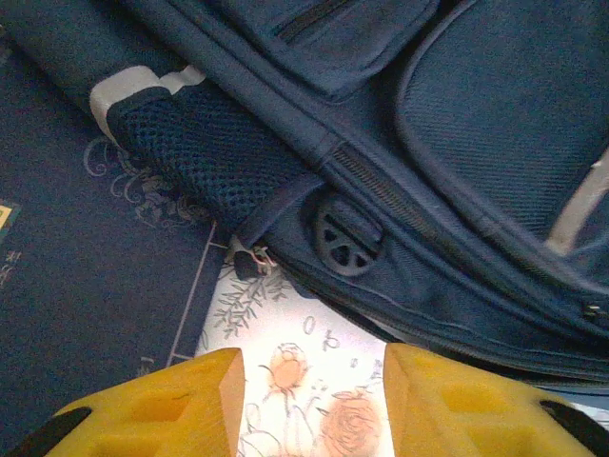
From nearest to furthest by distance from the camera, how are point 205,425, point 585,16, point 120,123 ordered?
point 205,425 → point 120,123 → point 585,16

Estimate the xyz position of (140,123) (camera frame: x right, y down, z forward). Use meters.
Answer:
(-0.063, -0.040, 0.138)

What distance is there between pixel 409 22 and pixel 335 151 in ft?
0.286

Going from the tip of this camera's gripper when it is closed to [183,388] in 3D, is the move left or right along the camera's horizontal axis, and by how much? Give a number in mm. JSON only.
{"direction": "left", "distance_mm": 26}

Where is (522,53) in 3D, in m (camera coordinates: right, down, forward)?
(0.112, -0.091, 0.191)

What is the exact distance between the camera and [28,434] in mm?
131

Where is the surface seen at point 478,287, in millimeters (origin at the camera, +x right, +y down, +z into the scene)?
(71, 24, 154)

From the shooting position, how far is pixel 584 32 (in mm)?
207

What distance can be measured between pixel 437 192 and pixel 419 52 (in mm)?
70

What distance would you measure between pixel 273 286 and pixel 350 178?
6.4 cm

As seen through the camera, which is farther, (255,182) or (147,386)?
(255,182)

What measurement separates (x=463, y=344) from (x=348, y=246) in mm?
61

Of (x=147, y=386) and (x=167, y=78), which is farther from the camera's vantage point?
(x=167, y=78)

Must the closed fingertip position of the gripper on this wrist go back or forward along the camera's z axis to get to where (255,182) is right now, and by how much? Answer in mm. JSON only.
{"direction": "forward", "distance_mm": 47}

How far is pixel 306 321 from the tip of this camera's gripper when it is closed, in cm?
8.2

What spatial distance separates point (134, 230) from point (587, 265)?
194mm

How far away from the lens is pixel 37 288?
14.4 cm

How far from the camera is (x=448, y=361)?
0.080 metres

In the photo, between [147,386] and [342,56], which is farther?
[342,56]

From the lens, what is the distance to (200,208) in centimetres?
17.3

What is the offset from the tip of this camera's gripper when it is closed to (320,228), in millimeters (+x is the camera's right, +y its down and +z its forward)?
(3, -35, 49)

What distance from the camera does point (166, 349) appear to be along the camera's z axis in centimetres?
15.2

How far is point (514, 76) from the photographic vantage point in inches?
7.27

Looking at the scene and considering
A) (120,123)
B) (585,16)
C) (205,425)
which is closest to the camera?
(205,425)

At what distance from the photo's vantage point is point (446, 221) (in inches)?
6.03

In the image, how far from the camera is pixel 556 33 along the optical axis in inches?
7.95

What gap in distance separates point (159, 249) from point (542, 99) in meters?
0.199
